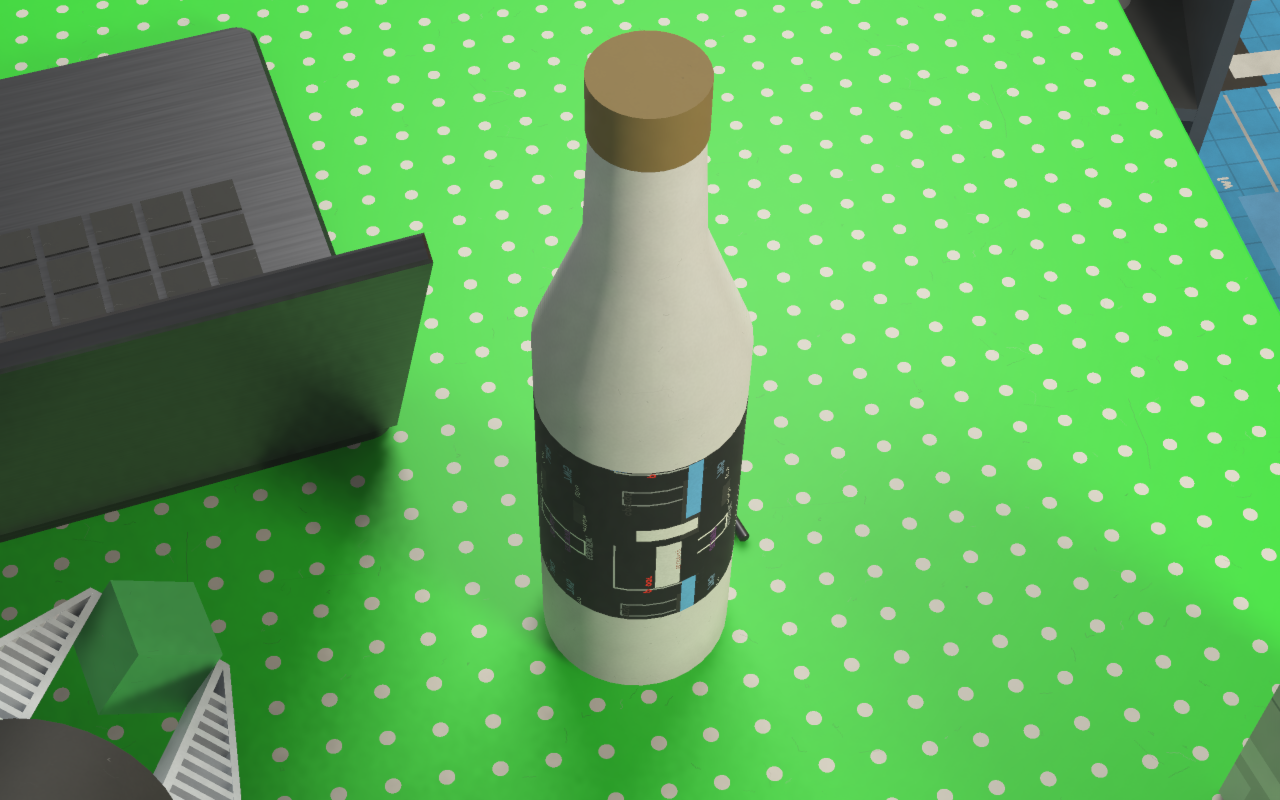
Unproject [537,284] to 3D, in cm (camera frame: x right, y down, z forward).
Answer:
(-3.8, -4.3, 70.1)

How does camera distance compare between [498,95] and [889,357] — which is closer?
[889,357]

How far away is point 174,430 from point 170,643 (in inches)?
3.36

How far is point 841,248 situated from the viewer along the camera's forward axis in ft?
2.345

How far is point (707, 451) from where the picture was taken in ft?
1.671

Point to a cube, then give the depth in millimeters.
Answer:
(146, 647), 482 millimeters

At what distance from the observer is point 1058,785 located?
57.9cm

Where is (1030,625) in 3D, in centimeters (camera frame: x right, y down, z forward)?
(12.7, 7.3, 61.4)

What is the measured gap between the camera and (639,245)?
0.457 m

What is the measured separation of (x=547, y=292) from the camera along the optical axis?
1.639 feet

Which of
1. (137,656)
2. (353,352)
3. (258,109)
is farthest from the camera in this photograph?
(258,109)

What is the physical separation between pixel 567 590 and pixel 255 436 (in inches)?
4.44

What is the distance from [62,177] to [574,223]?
0.639 feet

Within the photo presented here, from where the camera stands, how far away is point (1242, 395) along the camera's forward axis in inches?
26.53

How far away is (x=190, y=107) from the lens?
73.9 centimetres

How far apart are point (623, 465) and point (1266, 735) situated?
0.203 metres

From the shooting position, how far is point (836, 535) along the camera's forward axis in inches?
24.96

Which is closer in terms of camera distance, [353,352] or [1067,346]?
[353,352]
